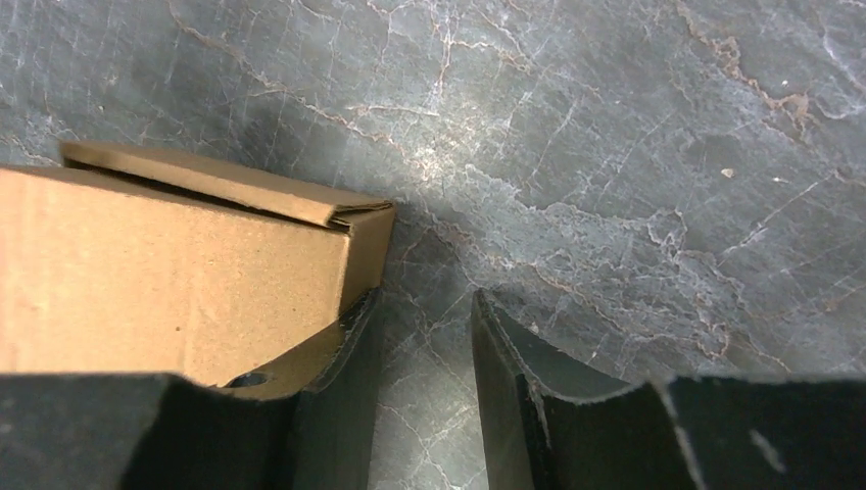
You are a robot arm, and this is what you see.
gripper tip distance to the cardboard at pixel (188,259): 2.9 in
